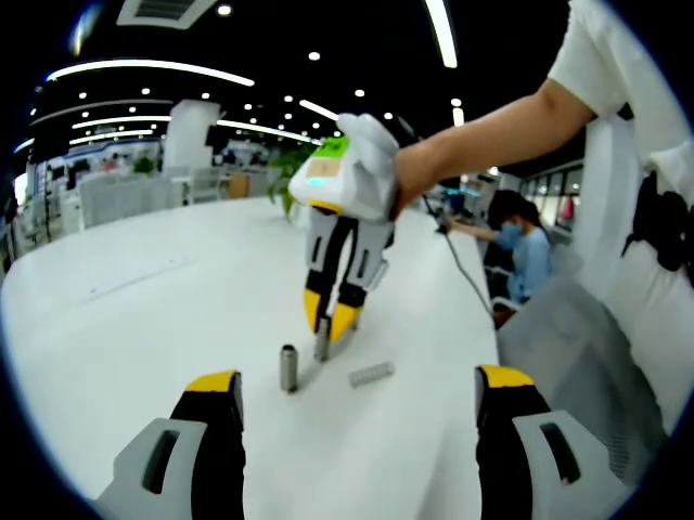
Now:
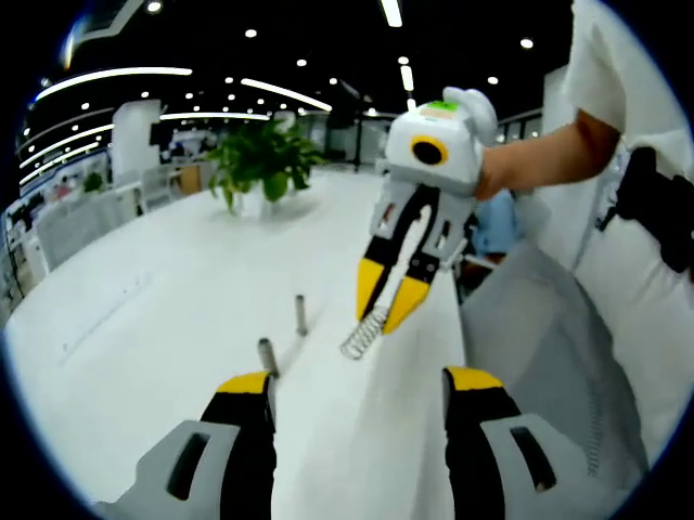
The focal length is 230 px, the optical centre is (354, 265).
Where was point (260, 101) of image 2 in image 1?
[316, 125]
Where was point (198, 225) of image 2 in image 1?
[252, 225]
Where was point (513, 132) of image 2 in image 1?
[555, 183]
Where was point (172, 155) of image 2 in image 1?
[224, 161]
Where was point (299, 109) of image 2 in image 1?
hidden
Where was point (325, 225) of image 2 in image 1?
hidden
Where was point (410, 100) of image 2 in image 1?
hidden
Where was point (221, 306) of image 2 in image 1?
[274, 293]
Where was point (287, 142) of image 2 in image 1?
hidden
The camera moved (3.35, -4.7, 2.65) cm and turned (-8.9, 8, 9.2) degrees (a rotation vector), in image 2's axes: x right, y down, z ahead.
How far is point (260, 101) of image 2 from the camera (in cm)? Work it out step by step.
In image 1: (316, 125)
Lens distortion: too large to triangulate
Estimated depth ≈ 440.4 cm
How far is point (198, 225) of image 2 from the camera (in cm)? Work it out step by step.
In image 1: (252, 225)
Lens distortion: too large to triangulate
Estimated depth ≈ 58.7 cm
